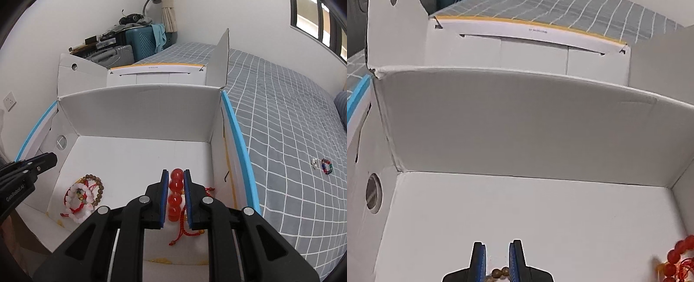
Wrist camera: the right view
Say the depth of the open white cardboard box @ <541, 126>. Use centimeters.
Roughly 23.5 centimeters from the viewpoint.

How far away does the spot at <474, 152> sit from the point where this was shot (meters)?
The depth is 0.251 meters.

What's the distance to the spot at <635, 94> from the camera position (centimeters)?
Its depth is about 21.5 centimeters.

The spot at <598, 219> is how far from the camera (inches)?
10.1 inches from the camera.

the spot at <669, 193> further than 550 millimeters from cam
no

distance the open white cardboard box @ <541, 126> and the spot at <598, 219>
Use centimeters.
Roughly 11.0 centimeters in a straight line.

